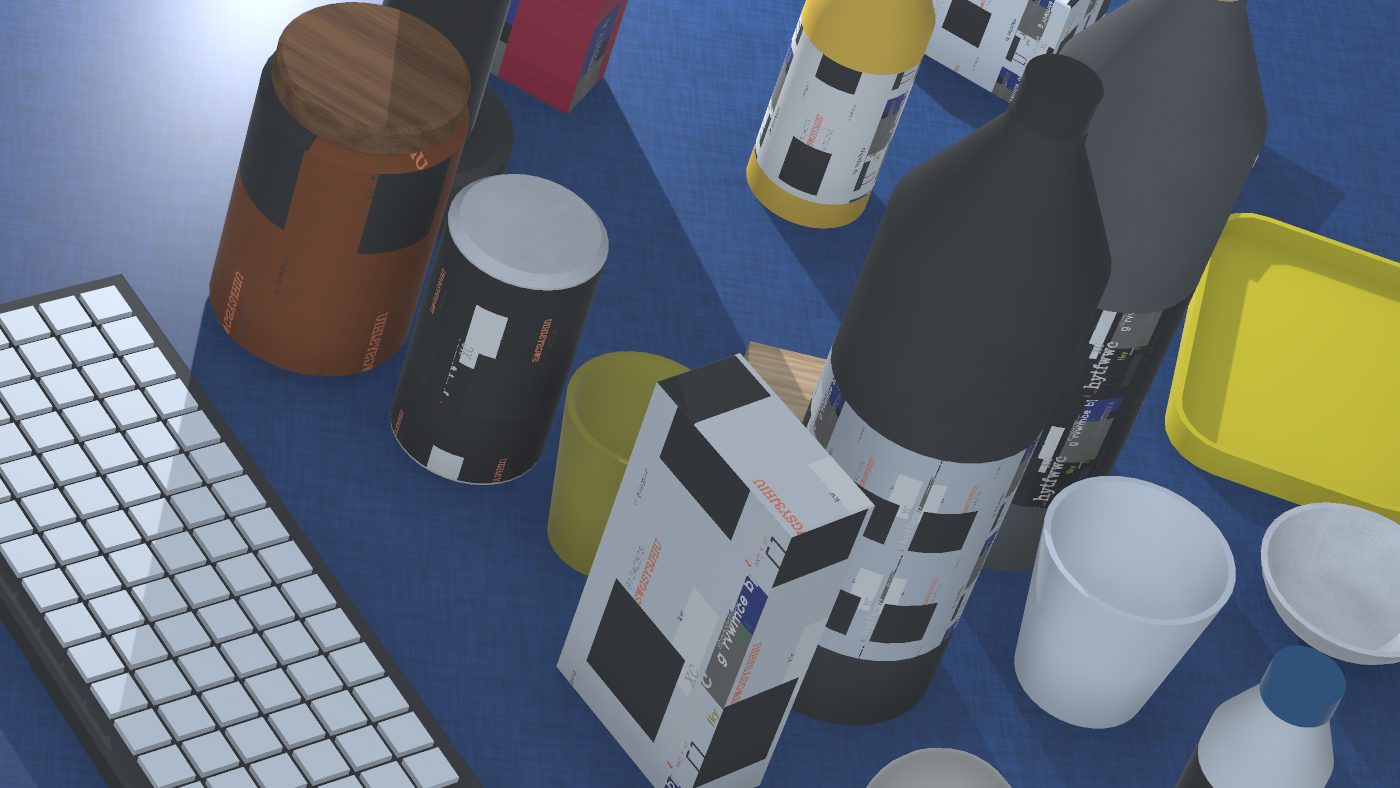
Distance of the box at (712, 579) from the lens, in feet?
about 5.4 feet
I want to know how far the cup at (1129, 572) is from the camera. Answer in feet.
about 5.9 feet
Is the can at (498, 328) nearer than 3 feet to the camera or not? Answer yes or no.
no
Camera distance of the bowl at (1337, 580), in feet?
about 6.2 feet
how far away is the spot at (681, 119) from the camera in this shot
Answer in feet.
about 6.6 feet
how far away is the spot at (1134, 333) from the camera in this shot
Answer in feet.
about 5.7 feet
